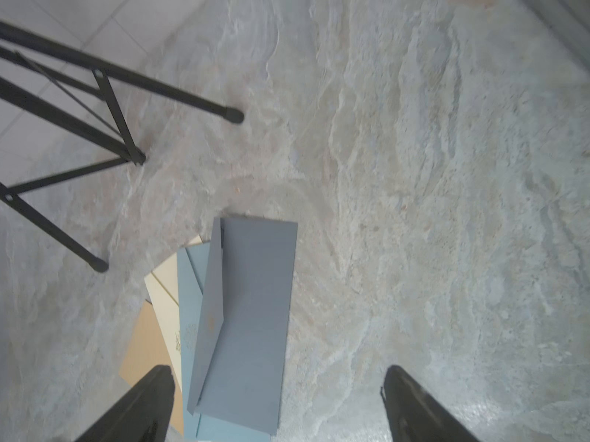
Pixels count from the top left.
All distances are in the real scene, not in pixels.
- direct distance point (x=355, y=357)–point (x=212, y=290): 19cm.
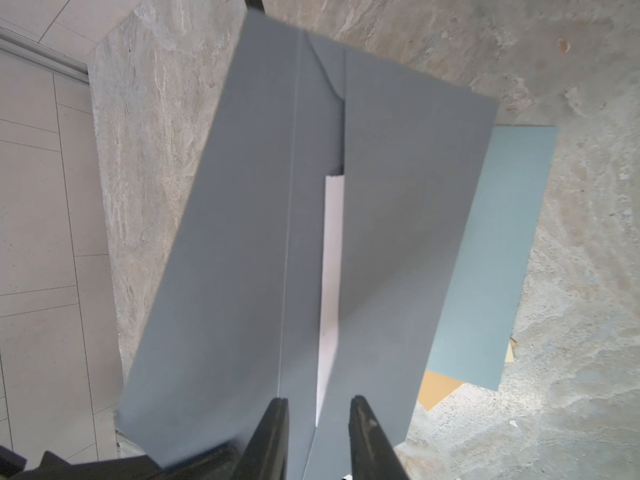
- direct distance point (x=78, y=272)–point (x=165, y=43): 49cm.
